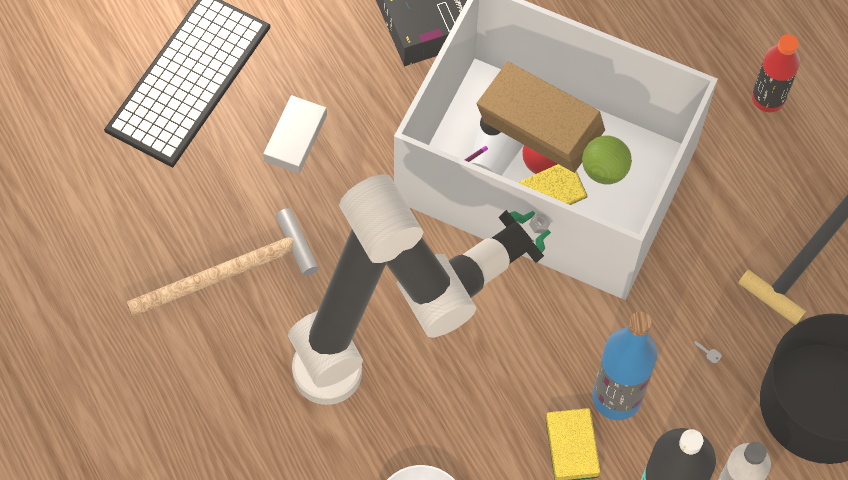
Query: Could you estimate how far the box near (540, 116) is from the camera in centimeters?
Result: About 288 cm
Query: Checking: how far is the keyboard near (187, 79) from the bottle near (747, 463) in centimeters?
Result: About 110 cm
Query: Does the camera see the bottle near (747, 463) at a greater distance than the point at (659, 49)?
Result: Nope
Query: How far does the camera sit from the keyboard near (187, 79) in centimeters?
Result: About 311 cm
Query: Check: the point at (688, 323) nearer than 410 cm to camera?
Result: Yep
